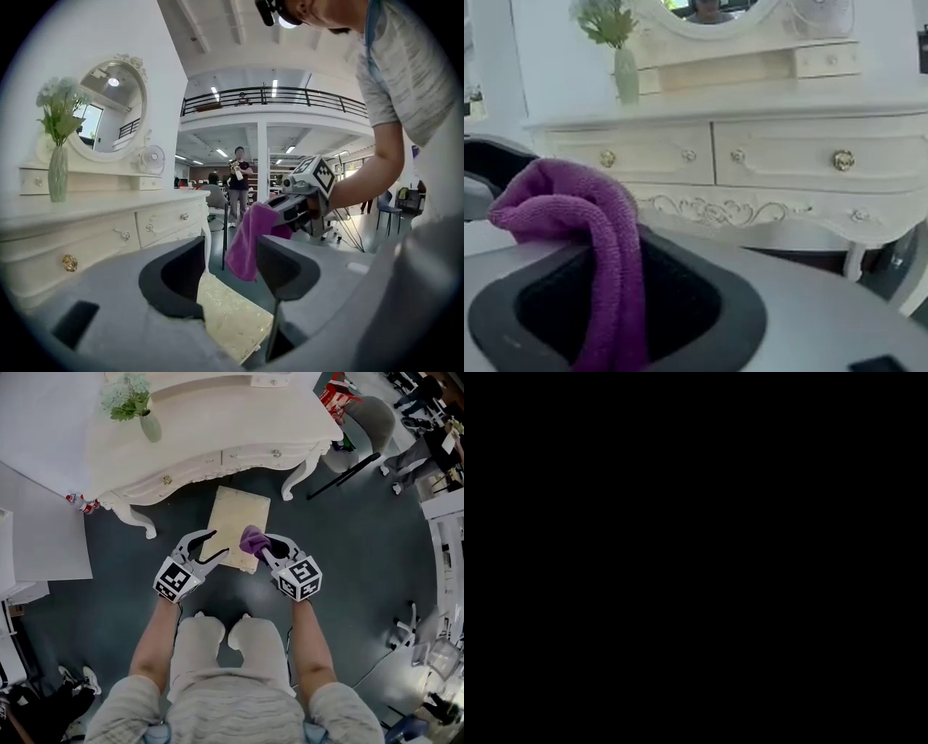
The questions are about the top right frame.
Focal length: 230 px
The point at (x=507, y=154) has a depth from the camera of 0.178 metres.
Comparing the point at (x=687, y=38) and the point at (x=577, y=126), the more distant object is the point at (x=687, y=38).
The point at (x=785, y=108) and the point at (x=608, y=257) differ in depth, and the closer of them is the point at (x=608, y=257).
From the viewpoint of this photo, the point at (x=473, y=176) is 0.116 metres away.
